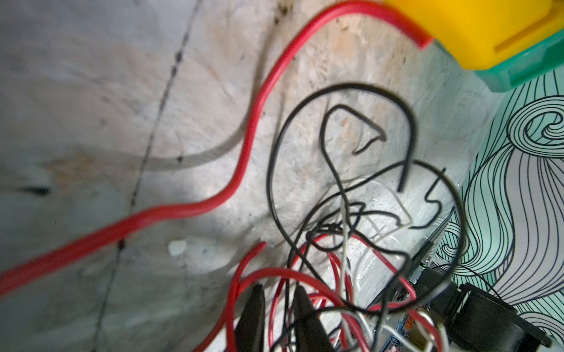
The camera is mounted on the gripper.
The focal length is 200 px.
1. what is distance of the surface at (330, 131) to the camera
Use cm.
8.8 centimetres.
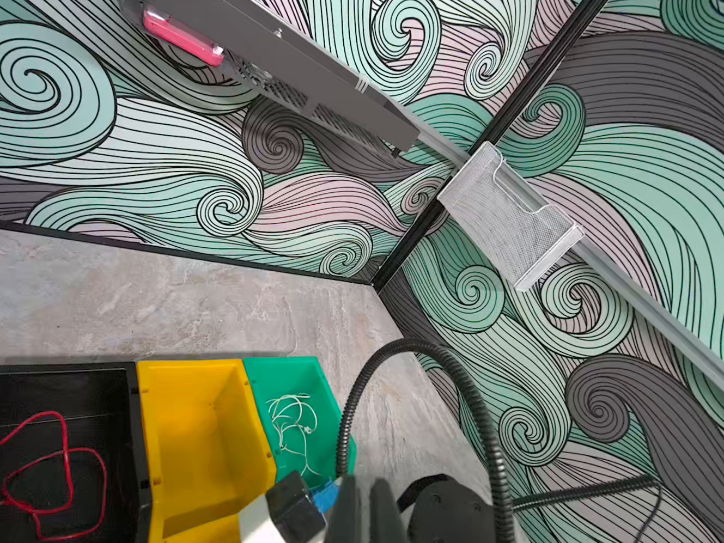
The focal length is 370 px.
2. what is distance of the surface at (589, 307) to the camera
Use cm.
70.4 centimetres.
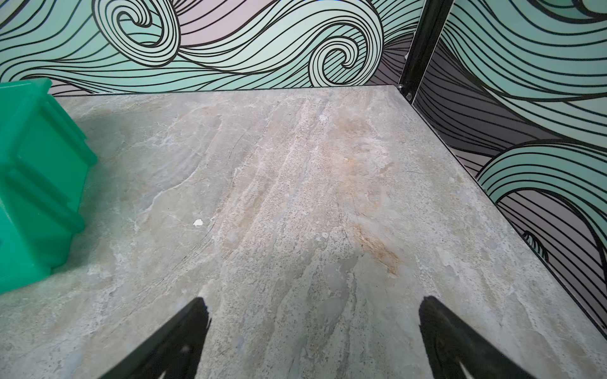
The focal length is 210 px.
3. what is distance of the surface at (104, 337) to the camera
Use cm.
14.6 centimetres.
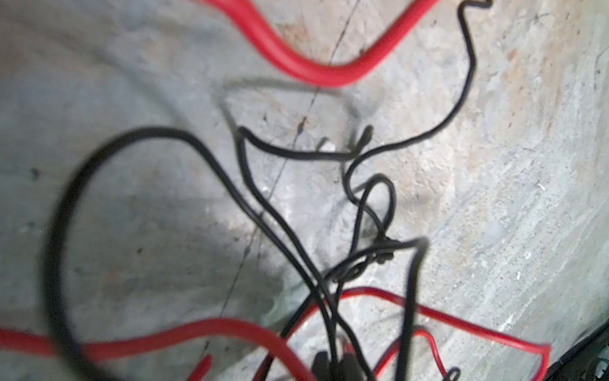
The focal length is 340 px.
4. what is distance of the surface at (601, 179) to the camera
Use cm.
21.4 centimetres.
